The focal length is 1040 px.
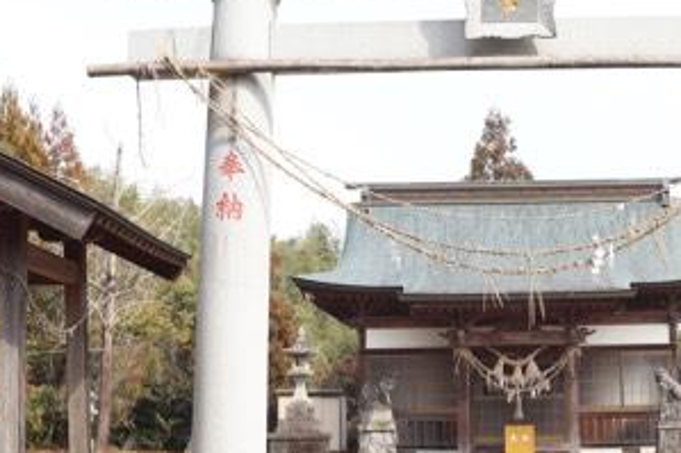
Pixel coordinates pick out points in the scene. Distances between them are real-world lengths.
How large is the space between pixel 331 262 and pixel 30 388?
29.3 metres

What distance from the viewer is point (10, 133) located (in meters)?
25.4

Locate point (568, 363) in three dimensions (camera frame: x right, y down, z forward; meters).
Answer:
(5.62, 3.37, 25.17)

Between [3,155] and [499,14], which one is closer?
[499,14]

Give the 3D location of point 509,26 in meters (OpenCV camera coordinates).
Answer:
(1.13, -1.34, 6.98)

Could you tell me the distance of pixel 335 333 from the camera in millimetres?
46948

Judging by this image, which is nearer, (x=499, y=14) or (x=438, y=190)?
(x=499, y=14)

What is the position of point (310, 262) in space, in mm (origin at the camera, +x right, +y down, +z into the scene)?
(-1402, 1831, 52352)

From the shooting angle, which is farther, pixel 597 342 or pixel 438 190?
pixel 438 190

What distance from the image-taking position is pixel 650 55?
6.96 m

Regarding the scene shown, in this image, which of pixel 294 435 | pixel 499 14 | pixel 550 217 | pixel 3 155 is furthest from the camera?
pixel 550 217

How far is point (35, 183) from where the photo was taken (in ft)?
38.8

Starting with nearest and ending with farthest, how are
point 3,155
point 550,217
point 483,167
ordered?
point 3,155 → point 550,217 → point 483,167

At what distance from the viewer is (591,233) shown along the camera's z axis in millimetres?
28999

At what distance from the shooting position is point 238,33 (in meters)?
7.45

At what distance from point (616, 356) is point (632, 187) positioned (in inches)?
223

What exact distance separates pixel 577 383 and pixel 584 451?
1714 millimetres

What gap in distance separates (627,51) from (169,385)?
26534mm

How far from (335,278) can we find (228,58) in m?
21.0

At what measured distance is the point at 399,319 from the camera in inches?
1063

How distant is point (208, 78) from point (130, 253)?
713cm

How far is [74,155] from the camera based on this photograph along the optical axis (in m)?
27.3

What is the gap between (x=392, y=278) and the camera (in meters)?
28.2
